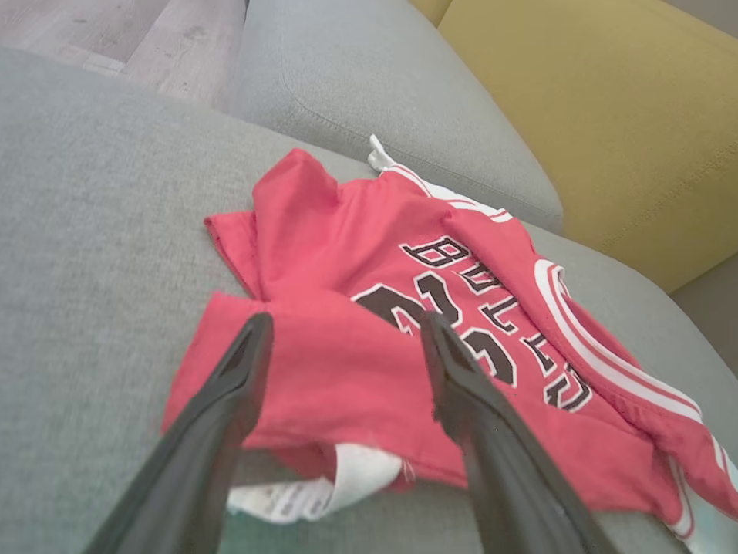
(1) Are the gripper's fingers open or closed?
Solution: Open
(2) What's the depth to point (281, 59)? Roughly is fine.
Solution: Estimated at 50 centimetres.
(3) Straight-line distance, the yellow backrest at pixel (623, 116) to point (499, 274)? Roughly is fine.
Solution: Roughly 61 centimetres.
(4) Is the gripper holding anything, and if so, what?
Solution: Nothing appears to be held
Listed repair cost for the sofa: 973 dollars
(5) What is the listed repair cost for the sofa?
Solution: The listed repair cost for the sofa is 973 dollars.
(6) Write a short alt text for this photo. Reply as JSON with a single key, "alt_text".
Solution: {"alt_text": "A red sports jersey with black lettering and white trim lies crumpled on a grey sofa, seen between two dark gripper fingers."}
